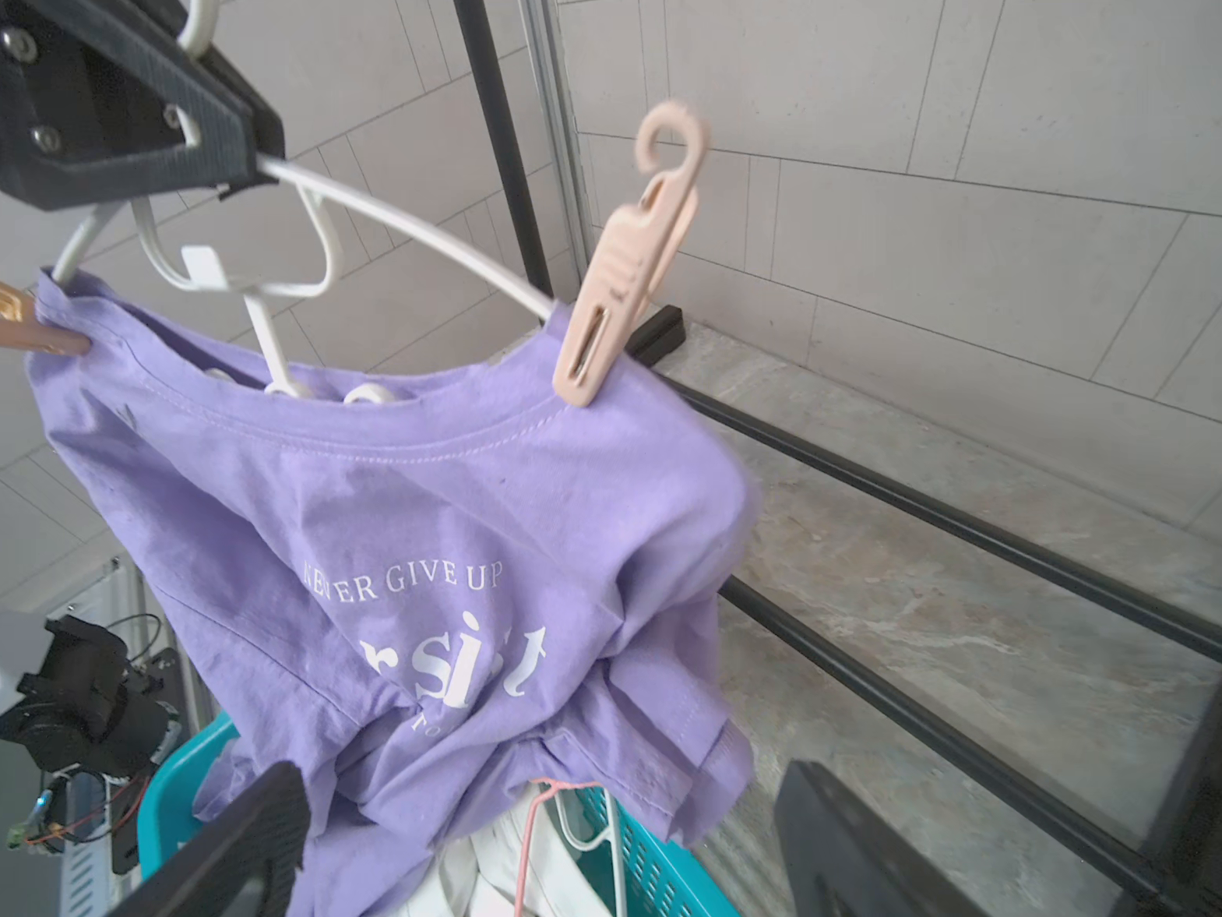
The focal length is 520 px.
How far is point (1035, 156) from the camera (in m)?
0.367
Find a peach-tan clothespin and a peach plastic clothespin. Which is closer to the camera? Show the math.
Peach-tan clothespin: pixel (10, 329), depth ≈ 20.9 cm
Peach plastic clothespin: pixel (643, 235), depth ≈ 12.2 cm
Comparison: 12.2 < 20.9
Answer: peach plastic clothespin
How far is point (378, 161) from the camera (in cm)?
66.6
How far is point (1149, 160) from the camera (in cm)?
32.7
